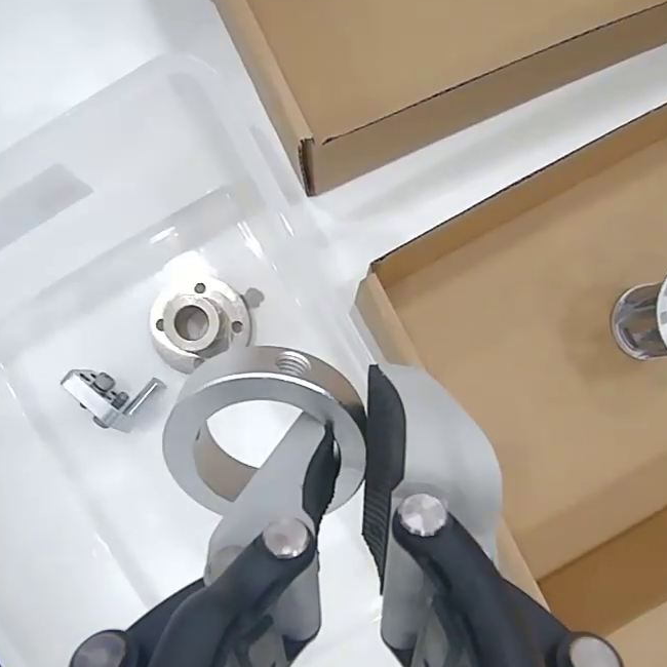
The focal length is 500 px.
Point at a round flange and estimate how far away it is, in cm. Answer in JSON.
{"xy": [199, 313], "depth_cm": 28.6}
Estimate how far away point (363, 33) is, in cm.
28.2
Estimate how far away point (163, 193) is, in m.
0.281
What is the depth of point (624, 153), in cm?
29.0
